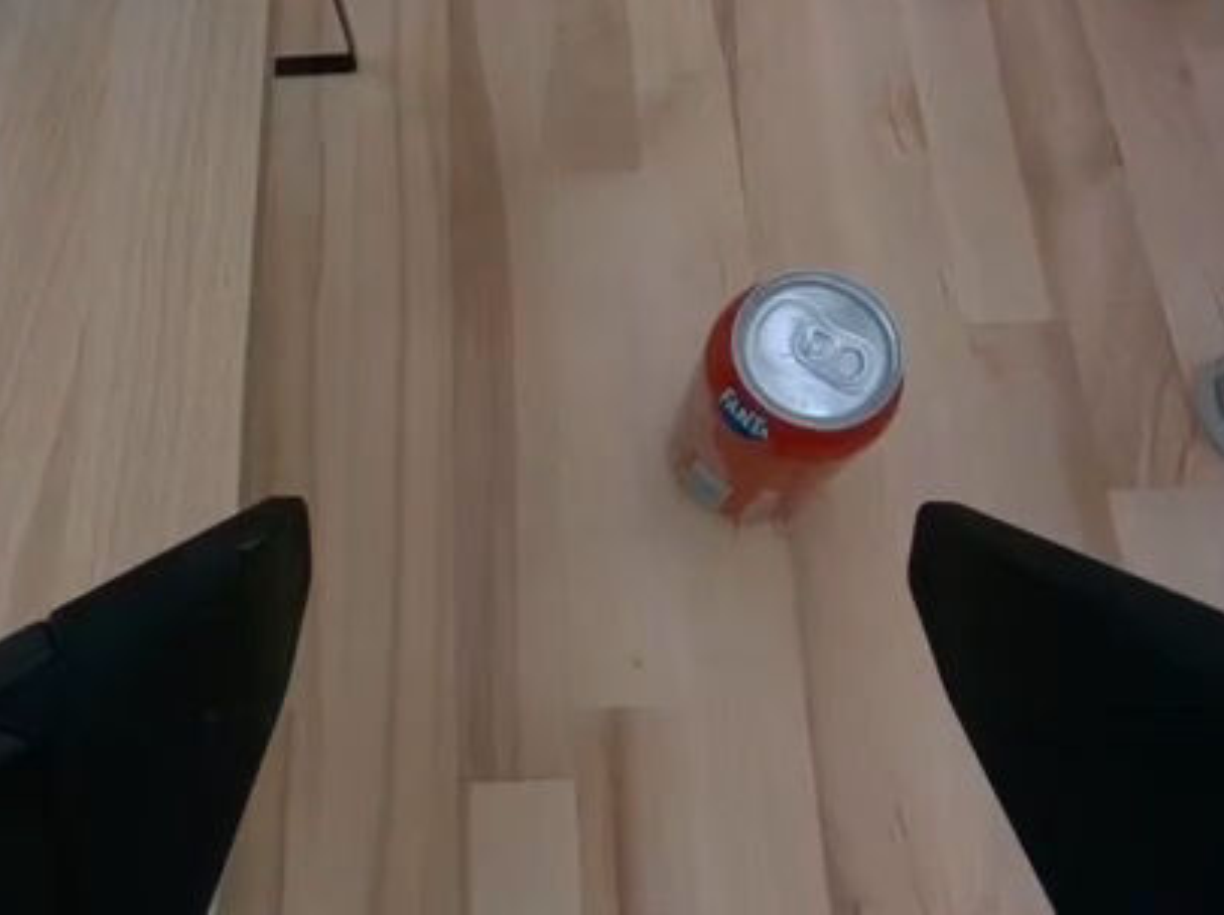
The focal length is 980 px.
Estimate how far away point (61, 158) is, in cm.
30.9
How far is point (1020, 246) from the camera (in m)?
0.455
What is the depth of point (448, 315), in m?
0.448
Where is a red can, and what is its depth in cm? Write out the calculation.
Location: (790, 403)
Endpoints: (713, 326), (848, 461)
Size in the image = √((848 − 713)² + (461 − 326)²) = 191 px
True size ≈ 6.1 cm
Depth = focal length × true size ÷ size in the image = 980 × 6.1 ÷ 191 = 31.3 cm
